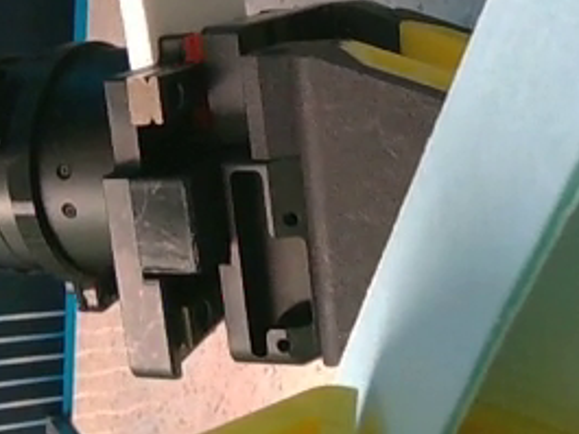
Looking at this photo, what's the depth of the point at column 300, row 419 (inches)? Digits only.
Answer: 3.3
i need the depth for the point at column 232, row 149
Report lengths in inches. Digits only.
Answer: 6.8
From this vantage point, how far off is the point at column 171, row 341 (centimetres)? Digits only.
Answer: 16.9
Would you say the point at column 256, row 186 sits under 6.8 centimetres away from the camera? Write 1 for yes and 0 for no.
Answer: 0
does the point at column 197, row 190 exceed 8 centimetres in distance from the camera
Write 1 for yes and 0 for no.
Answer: 1
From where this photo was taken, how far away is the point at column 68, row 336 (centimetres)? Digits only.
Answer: 75.6
